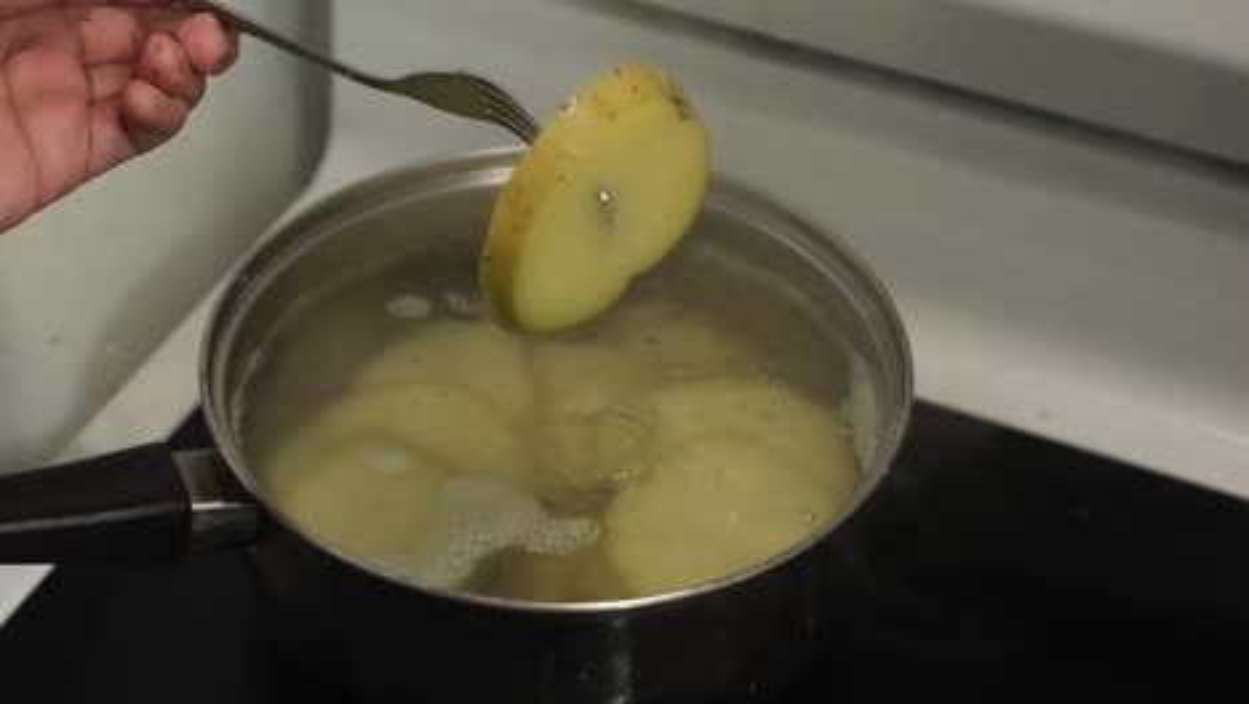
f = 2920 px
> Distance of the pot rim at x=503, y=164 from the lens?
818 mm
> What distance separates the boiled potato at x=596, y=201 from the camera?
721 mm
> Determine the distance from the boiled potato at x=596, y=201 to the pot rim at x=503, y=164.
102 mm
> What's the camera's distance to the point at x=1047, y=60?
792 mm
